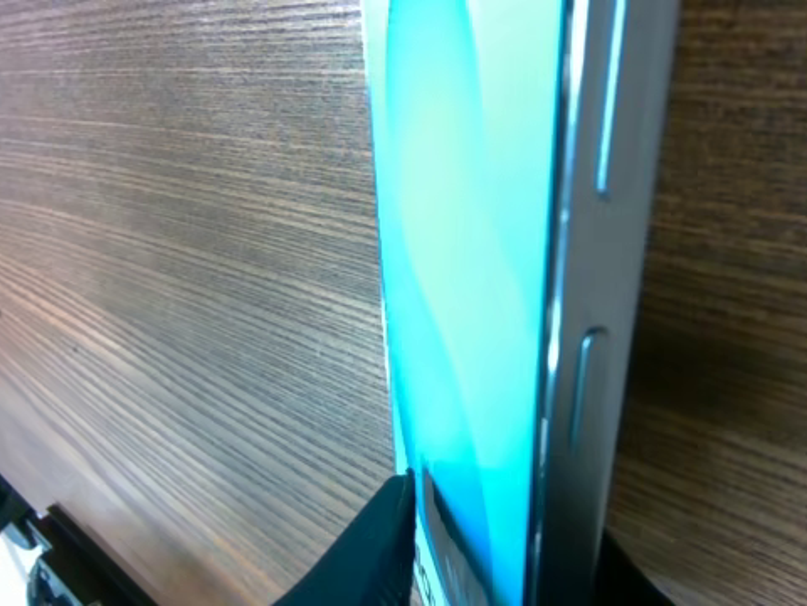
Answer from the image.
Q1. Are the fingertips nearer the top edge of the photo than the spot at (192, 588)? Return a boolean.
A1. True

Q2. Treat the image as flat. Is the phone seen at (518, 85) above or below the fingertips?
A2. Above

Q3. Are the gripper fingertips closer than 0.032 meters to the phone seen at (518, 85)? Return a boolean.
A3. False

